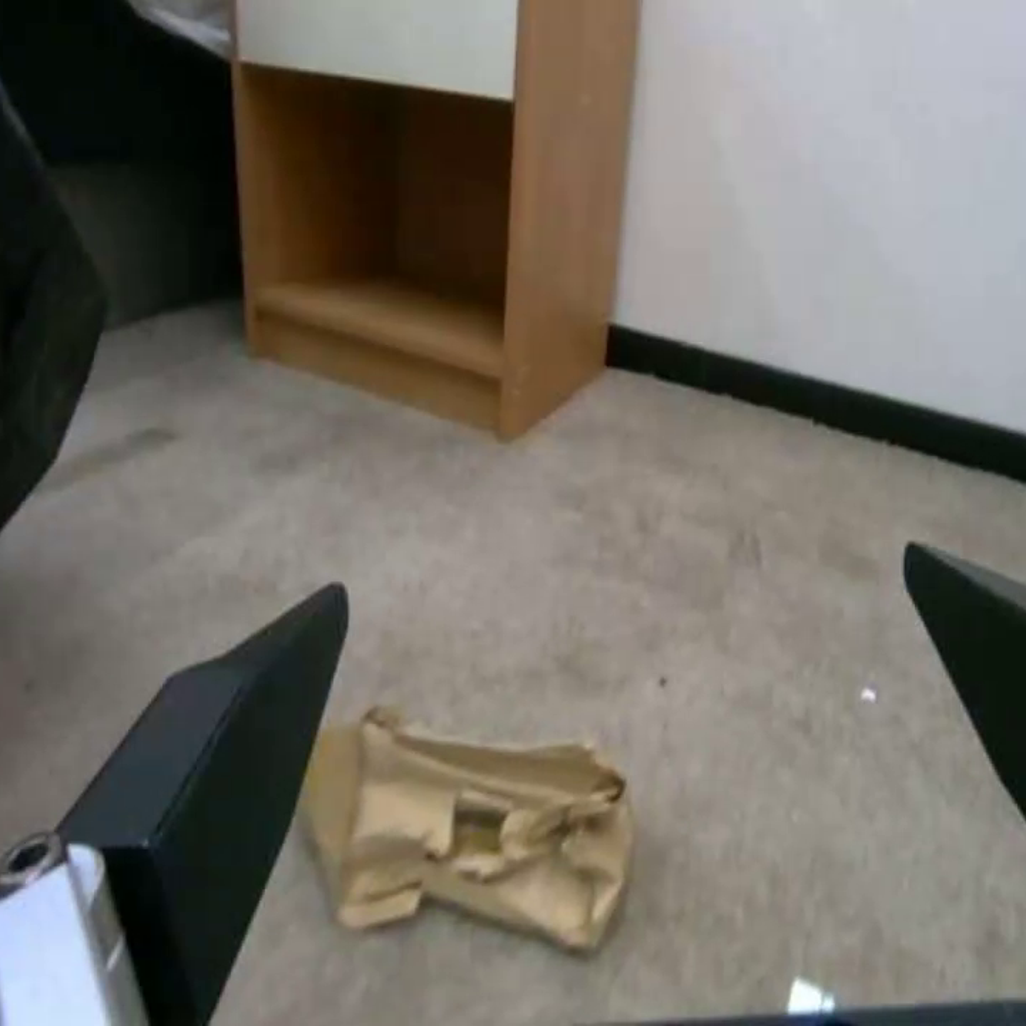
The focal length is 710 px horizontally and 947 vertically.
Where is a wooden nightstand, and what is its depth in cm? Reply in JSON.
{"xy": [432, 215], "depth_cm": 112.4}
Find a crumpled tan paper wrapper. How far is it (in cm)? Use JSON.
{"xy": [479, 840], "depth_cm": 35.6}
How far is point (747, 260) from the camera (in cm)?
97.0
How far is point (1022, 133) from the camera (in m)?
0.809
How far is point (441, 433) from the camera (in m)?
0.815
